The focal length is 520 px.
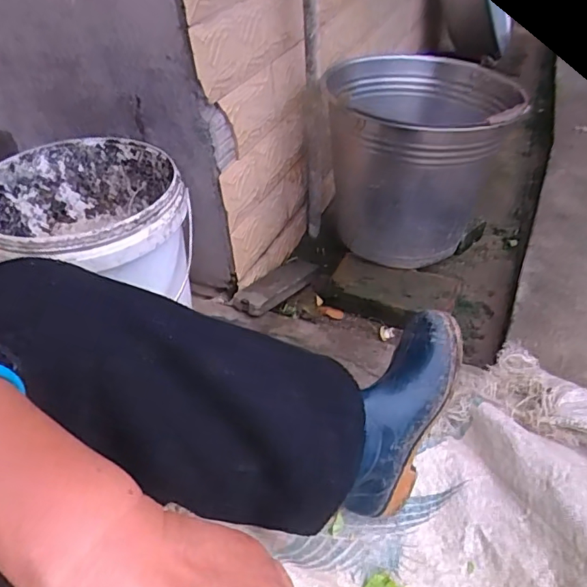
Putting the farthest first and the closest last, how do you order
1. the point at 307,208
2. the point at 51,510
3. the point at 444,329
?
1. the point at 307,208
2. the point at 444,329
3. the point at 51,510

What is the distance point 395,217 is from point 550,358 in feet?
0.983

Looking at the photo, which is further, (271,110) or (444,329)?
(271,110)

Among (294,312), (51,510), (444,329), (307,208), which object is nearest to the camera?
(51,510)

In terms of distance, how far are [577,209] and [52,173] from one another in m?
0.880

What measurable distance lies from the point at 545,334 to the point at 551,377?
0.346 feet

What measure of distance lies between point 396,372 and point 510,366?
226mm

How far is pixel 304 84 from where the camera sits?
34.45 inches

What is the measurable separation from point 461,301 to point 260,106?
17.13 inches

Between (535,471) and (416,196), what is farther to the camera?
(416,196)

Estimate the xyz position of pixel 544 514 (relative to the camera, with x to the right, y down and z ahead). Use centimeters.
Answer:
(25.2, 22.2, 51.9)

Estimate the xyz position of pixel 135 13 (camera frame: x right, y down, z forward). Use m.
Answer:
(-0.184, -0.326, 0.601)

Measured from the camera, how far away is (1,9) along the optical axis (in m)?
0.645

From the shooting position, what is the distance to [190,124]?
0.666 metres

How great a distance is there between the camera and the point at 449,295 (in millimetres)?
827

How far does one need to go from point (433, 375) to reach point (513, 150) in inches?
29.94

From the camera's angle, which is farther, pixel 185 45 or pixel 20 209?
pixel 20 209

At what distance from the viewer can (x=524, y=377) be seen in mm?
661

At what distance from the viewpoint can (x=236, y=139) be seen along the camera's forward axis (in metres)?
0.709

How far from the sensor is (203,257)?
2.640ft

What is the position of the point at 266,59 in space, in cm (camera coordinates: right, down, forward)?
(-3.8, -33.2, 73.0)

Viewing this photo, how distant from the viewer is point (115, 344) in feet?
1.044

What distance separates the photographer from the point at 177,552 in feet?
0.660
